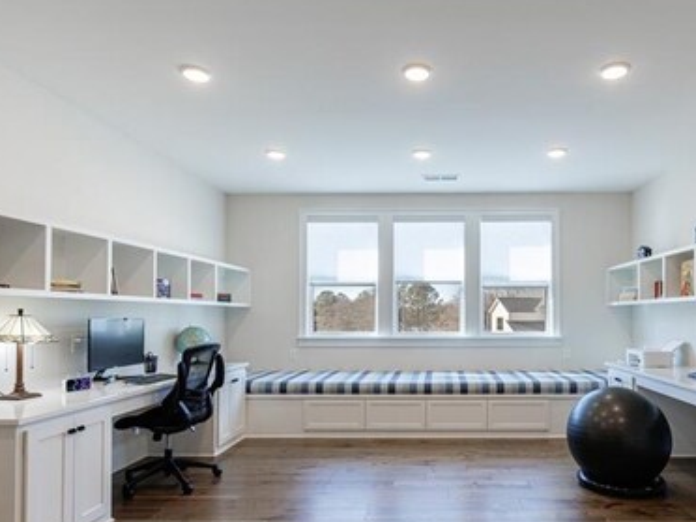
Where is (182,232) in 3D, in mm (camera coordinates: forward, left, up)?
(5391, 1568, 237)

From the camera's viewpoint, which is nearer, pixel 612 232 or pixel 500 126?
pixel 500 126

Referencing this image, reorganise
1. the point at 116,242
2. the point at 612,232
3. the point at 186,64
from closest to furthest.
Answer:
the point at 186,64
the point at 116,242
the point at 612,232

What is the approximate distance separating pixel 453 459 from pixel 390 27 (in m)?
3.34

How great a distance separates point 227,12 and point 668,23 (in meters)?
2.15

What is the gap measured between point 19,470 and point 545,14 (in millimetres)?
3337

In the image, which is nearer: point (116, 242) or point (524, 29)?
point (524, 29)

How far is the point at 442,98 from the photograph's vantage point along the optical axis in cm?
341

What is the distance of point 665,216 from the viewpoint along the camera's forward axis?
4.67 meters

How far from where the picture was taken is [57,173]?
386 cm

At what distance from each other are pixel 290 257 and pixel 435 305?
1.81 metres

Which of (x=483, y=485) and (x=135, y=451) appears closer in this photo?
(x=483, y=485)

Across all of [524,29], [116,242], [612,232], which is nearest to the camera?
[524,29]

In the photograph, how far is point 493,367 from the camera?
5580 mm

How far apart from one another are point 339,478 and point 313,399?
1.37 meters

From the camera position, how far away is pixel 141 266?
4411 millimetres

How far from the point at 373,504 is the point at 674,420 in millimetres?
2850

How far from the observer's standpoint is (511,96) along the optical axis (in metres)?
3.31

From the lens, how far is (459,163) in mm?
4778

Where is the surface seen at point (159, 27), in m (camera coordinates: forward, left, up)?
(2.88, 0.90, 1.15)

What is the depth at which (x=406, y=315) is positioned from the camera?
5.95 meters

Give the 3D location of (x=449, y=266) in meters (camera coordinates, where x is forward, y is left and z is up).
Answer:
(5.90, -1.25, -0.08)

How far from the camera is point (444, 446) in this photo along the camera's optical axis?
15.0 feet
